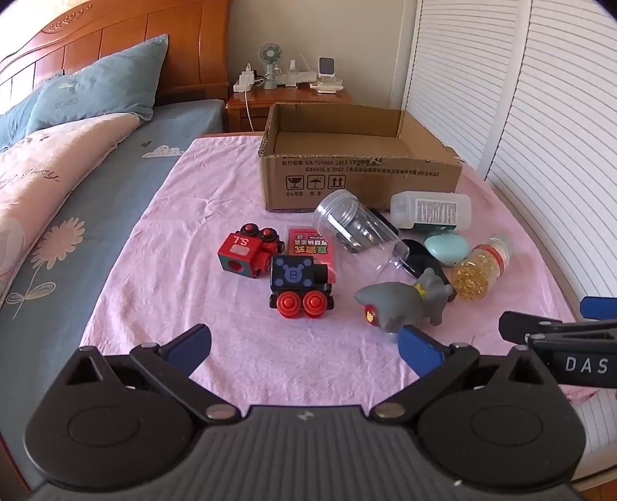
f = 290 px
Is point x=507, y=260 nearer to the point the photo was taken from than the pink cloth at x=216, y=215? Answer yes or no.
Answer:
Yes.
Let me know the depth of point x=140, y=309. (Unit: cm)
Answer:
It's about 24.6 cm away.
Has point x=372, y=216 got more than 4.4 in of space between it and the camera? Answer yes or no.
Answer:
Yes.
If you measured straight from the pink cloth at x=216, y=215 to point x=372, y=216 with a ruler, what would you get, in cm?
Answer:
That's roughly 19.1 cm.
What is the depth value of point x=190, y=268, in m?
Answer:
Looks like 0.286 m.
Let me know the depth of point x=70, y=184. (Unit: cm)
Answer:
Roughly 51.2 cm from the viewpoint.
